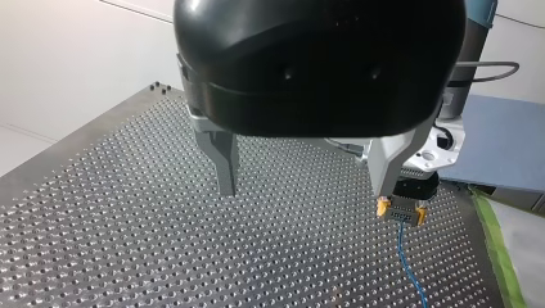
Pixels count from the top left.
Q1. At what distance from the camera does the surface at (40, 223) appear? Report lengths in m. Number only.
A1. 0.523

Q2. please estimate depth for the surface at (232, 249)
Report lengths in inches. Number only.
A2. 22.6

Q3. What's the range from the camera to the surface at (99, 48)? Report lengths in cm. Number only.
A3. 139.3

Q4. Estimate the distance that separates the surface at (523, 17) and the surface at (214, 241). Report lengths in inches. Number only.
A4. 43.6

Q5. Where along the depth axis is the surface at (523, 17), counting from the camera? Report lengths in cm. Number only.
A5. 111.9

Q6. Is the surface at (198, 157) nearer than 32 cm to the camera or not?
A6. no

